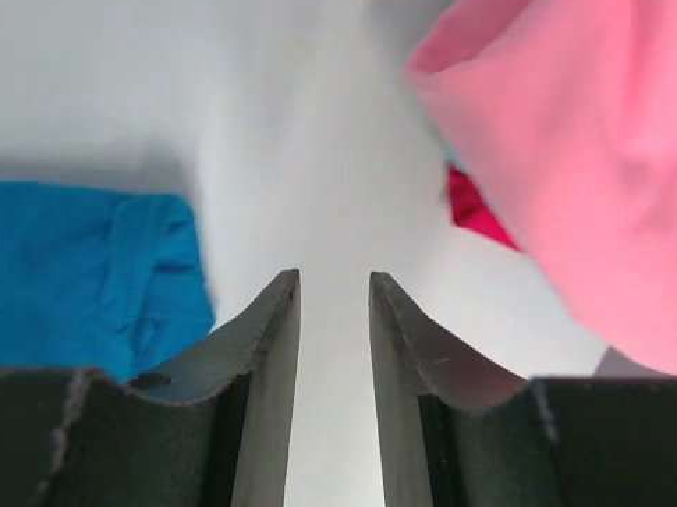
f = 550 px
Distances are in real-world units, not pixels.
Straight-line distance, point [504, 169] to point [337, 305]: 10.7 centimeters.
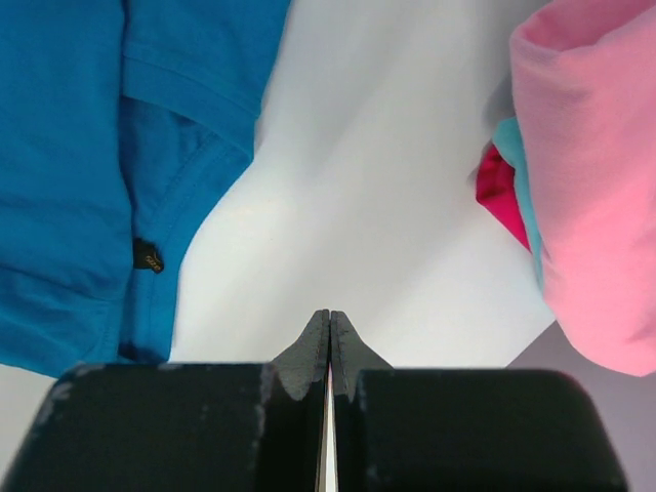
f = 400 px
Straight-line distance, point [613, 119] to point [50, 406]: 17.7 centimeters.
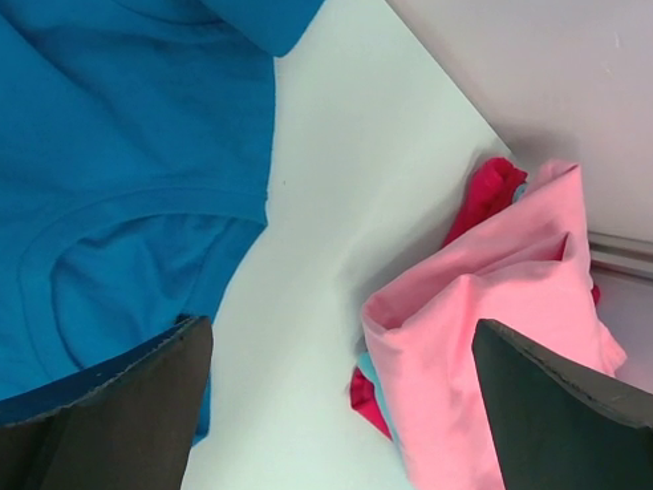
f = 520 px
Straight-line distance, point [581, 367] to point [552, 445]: 1.8 centimeters.
